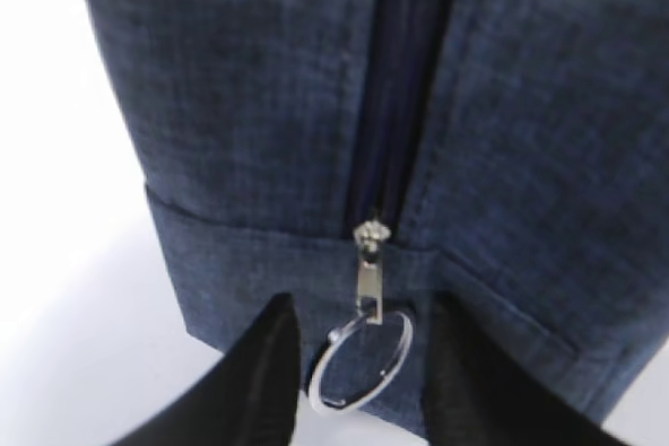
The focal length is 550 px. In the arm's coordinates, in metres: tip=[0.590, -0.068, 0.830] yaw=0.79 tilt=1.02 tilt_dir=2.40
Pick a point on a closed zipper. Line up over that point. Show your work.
Closed zipper: pixel (390, 89)
Where the gripper would land: (359, 330)
Error right in the picture: about 0.009 m
Error up in the picture: about 0.014 m
Picture right, in the arm's axes = (cos(yaw), sin(yaw)) = (cos(0.79), sin(0.79)) = (0.704, 0.710)
Picture up, in the arm's axes = (-sin(yaw), cos(yaw)) = (-0.710, 0.704)
Move = error right * picture right + error up * picture up = 0.009 * (0.704, 0.710) + 0.014 * (-0.710, 0.704) = (-0.004, 0.016) m
New position = tip + move = (0.590, -0.068) + (-0.004, 0.016) = (0.586, -0.052) m
Length of the move = sqrt((-0.004)^2 + 0.016^2) = 0.016 m
Lined up before the move (within 0.02 m)? 0.016 < 0.02, so yes
